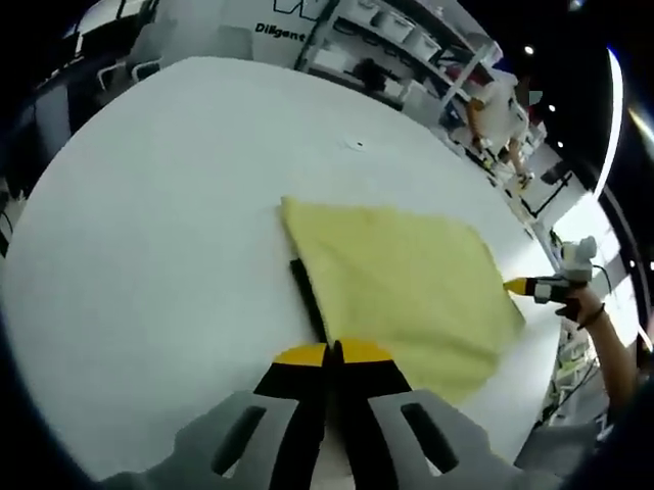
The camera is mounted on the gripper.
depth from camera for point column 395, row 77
Roughly 201.5 centimetres from the viewpoint.

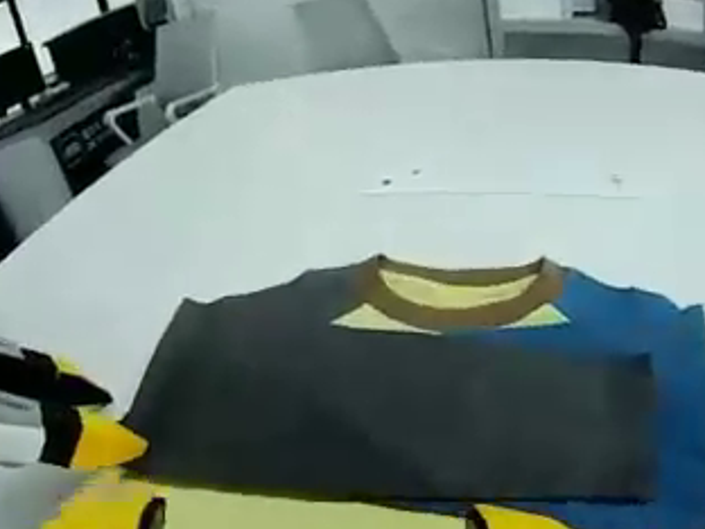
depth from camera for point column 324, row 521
Roughly 19.0 centimetres from the viewpoint.

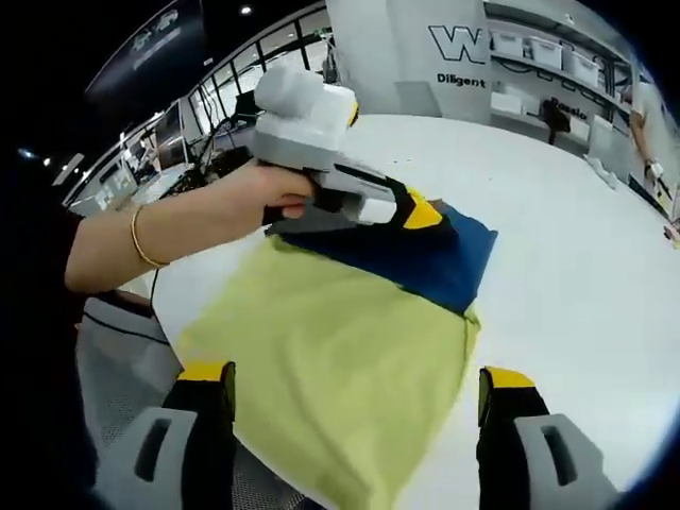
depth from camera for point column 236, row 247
Roughly 38.5 centimetres from the viewpoint.

